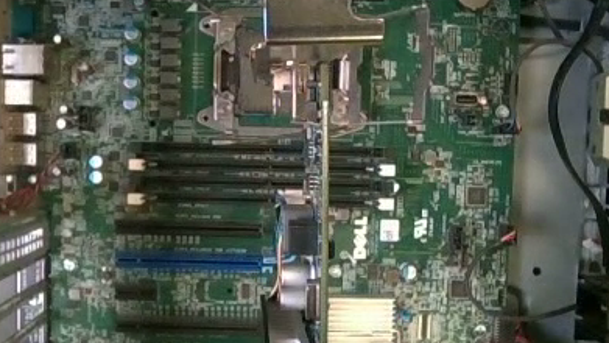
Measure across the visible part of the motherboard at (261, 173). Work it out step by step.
Physical size: about 28.6 cm
Endpoints: (42, 178), (511, 168)
Apparent size = sqrt((511 - 42)^2 + (178 - 168)^2) = 469 px
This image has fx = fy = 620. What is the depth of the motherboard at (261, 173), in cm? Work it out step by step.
Depth = focal length * physical size / apparent size = 620 * 28.6 / 469 = 37.8 cm
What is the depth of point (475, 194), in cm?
37.3
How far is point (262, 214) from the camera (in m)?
0.375
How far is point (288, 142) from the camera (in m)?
0.371
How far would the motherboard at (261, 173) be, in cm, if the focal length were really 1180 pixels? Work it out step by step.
Depth = focal length * physical size / apparent size = 1180 * 28.6 / 469 = 72.0 cm
